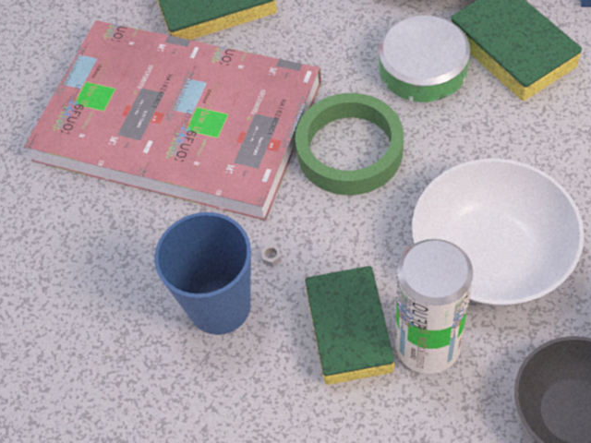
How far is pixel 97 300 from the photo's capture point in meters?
0.838

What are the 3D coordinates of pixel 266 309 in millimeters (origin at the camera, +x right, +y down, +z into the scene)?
(-25, 75, 821)

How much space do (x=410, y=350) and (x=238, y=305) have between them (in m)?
0.140

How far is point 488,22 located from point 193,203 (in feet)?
1.085

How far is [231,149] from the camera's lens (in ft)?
2.887

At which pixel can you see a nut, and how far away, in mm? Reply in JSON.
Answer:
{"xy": [269, 250], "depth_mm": 846}

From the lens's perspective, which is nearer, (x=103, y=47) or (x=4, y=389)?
(x=4, y=389)

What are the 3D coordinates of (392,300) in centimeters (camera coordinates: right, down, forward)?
(8.2, 6.6, 81.7)

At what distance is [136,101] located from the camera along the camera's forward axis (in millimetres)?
917

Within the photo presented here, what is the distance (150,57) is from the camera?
94.4 centimetres

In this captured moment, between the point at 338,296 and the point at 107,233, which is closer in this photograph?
the point at 338,296

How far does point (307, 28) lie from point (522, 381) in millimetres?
427

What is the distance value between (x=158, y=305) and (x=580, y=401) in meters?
0.354

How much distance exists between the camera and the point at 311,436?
0.762 meters

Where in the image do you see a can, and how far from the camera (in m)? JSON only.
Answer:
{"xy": [424, 59], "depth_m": 0.902}

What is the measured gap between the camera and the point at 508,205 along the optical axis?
84.5 centimetres

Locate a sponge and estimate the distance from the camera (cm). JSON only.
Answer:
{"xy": [517, 44], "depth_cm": 91.3}

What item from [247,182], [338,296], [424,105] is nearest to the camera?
[338,296]

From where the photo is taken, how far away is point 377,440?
0.756 meters

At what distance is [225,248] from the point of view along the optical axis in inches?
31.29

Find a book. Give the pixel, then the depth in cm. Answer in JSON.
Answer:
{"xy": [176, 118], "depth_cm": 90.3}
